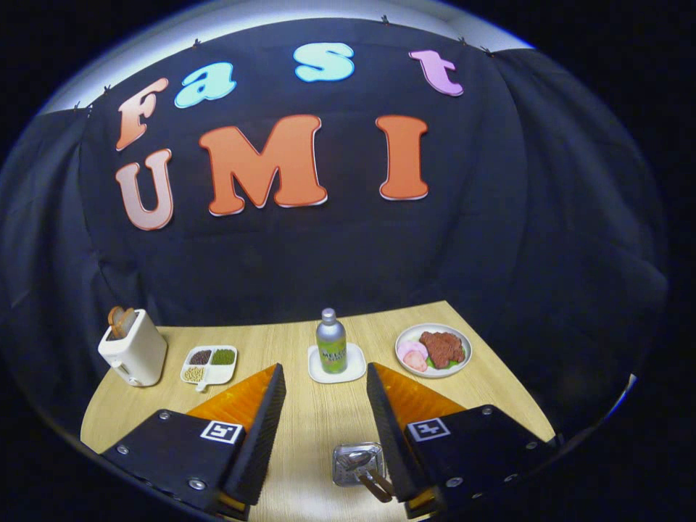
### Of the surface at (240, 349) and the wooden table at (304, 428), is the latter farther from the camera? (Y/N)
N.

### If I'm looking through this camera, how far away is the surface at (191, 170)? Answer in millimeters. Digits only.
560

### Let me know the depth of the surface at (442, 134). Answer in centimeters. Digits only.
59.6

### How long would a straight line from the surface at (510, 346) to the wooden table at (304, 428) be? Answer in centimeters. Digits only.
95.8

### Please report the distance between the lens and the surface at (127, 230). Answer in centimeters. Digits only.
60.6

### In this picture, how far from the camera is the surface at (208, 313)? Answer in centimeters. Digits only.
79.8

